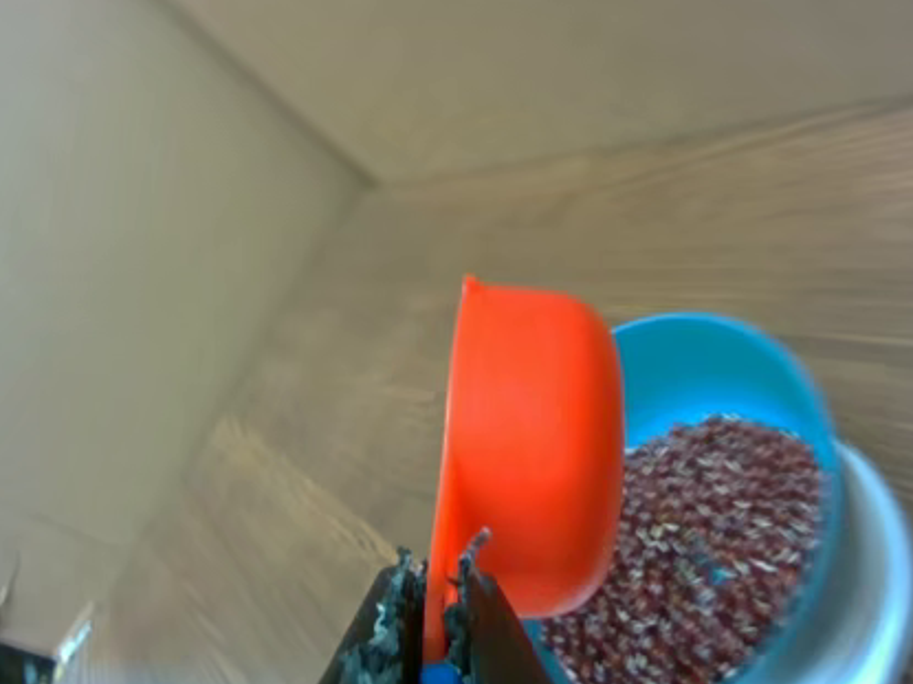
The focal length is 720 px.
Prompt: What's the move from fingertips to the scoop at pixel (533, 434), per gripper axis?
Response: right by 0.5 in; up by 0.5 in; forward by 1.0 in

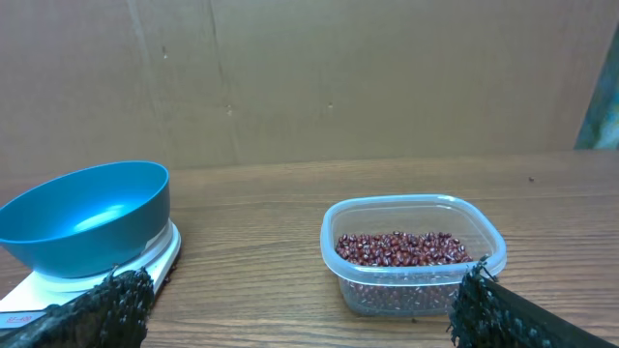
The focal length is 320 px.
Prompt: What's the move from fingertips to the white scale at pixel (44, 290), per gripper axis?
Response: left by 10.8 in; down by 6.9 in; forward by 6.6 in

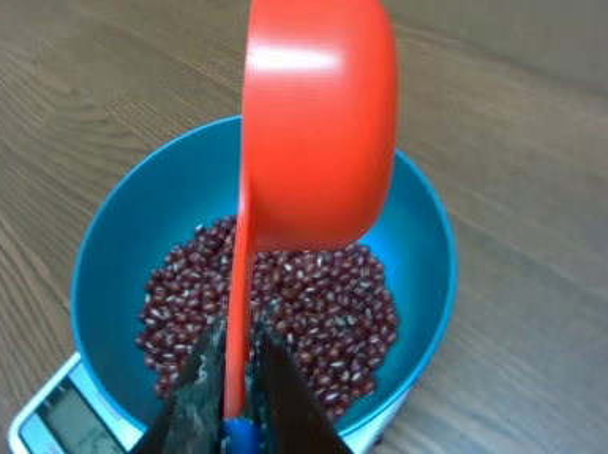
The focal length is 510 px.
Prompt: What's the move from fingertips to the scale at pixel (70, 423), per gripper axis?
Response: left by 3.9 in; down by 6.6 in; forward by 4.7 in

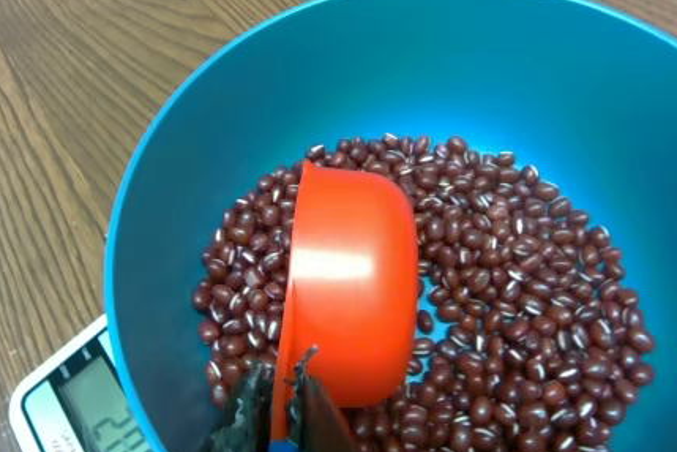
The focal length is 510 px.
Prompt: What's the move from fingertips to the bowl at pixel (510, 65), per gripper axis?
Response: right by 2.8 in; up by 1.8 in; forward by 4.1 in

